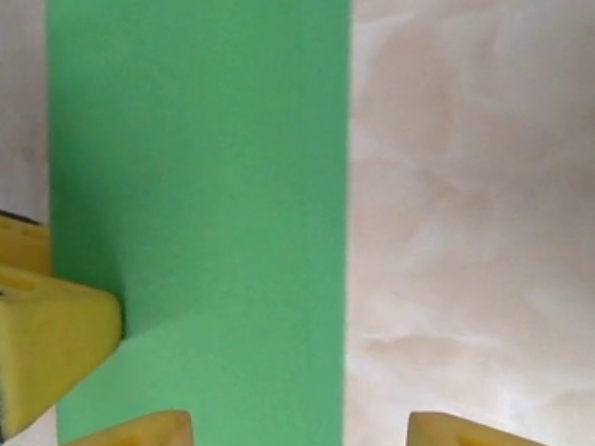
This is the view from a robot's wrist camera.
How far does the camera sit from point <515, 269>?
Point <515, 269> has a depth from the camera of 4.9 in.
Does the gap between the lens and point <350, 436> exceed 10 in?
no
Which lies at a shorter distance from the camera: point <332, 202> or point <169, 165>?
Between point <332, 202> and point <169, 165>, the lens is nearest to point <332, 202>.
